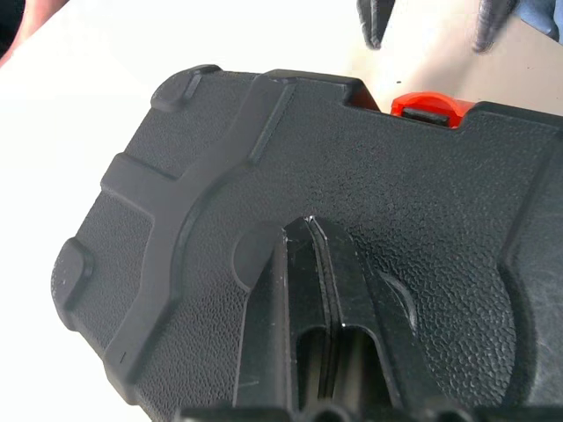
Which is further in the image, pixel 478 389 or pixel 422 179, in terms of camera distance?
pixel 422 179

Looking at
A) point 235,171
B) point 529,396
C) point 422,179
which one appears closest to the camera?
point 529,396

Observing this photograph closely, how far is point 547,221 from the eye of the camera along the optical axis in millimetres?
88

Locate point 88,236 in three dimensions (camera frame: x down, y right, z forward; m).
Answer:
(0.012, -0.092, 0.164)

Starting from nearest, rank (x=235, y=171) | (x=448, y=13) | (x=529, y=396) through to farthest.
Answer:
(x=529, y=396) → (x=235, y=171) → (x=448, y=13)

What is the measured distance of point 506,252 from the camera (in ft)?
0.293

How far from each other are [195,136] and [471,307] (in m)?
0.124

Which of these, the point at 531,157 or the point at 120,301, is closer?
the point at 531,157

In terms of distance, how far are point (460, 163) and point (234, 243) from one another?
0.076m

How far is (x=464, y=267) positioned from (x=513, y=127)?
4.4cm

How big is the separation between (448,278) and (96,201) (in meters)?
0.158

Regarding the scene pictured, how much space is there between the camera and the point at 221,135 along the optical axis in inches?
5.76

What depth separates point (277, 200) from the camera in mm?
121

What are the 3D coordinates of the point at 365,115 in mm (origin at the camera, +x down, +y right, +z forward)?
(-32, 28, 116)

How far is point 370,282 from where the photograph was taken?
6.7 centimetres

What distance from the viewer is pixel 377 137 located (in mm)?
112

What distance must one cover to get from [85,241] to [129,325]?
0.058 m

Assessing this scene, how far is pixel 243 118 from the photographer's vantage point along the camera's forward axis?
142 mm

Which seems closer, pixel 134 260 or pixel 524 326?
pixel 524 326

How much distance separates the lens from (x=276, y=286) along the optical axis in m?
0.066

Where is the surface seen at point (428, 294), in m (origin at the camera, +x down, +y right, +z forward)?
(0.022, 0.039, 0.091)

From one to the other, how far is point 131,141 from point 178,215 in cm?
6.4

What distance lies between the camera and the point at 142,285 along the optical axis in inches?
5.24
